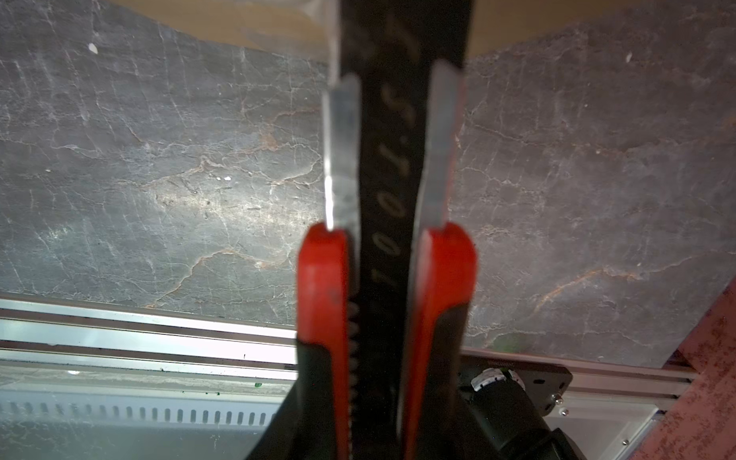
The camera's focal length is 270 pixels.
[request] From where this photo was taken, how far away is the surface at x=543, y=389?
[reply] The surface at x=543, y=389 sits about 12.6 in away.
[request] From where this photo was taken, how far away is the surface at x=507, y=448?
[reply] The surface at x=507, y=448 sits about 8.0 in away.
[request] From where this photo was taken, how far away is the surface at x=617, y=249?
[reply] The surface at x=617, y=249 sits about 10.5 in away.
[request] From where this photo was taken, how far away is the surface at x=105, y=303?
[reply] The surface at x=105, y=303 sits about 8.5 in away.
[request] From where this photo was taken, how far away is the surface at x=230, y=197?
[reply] The surface at x=230, y=197 sits about 7.8 in away.
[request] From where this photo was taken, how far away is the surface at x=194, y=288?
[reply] The surface at x=194, y=288 sits about 8.7 in away.
